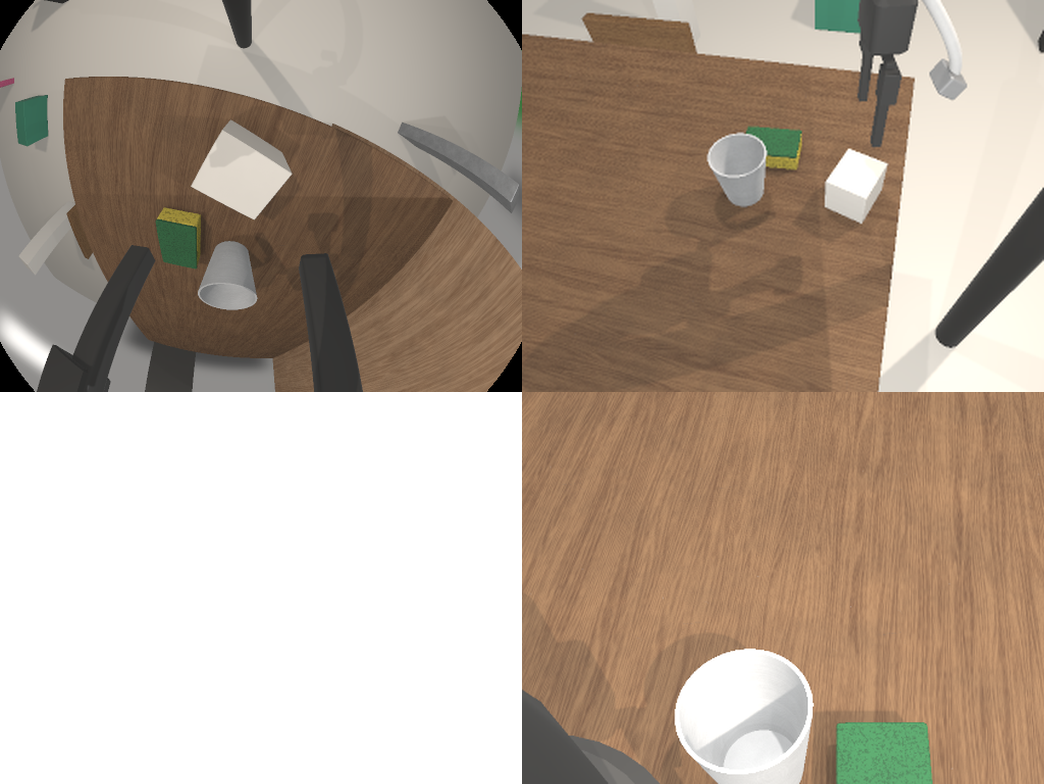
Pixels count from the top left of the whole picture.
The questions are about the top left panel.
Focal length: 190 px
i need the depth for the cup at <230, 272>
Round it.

10 inches

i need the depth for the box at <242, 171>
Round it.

7 inches

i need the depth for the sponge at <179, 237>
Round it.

10 inches

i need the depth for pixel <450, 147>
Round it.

26 inches

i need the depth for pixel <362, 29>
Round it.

29 inches

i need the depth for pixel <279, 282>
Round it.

15 inches

